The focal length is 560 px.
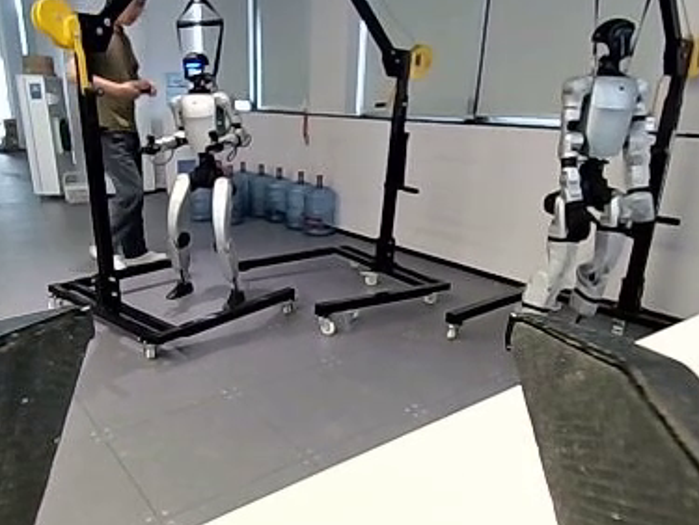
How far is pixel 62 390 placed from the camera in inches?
3.47

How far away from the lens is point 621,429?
0.069 meters

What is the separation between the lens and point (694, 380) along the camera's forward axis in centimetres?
7.1

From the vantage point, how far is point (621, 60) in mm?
1998

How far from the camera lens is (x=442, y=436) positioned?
623 mm

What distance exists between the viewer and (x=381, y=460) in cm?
57.8

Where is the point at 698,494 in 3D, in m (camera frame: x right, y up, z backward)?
(0.036, -0.024, -0.060)

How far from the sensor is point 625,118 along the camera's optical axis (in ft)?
6.636

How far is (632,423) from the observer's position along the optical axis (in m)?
0.068

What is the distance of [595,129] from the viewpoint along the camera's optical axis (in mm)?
1967

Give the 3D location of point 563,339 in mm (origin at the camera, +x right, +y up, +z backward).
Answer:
(31, -11, -84)
